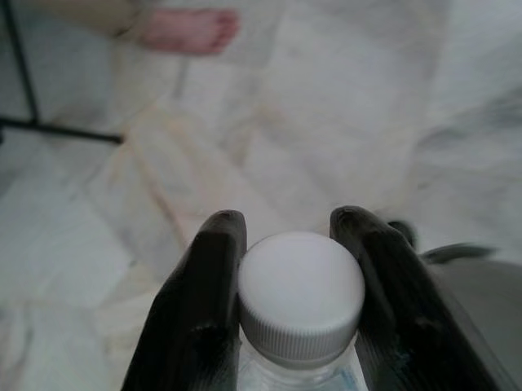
> is the white screw cap at (300, 288) thinner than 4.3 centimetres across
Answer yes or no.
Yes
> depth of the white screw cap at (300, 288)
Report lengths in cm. Round it. Spell it out.
Seven centimetres
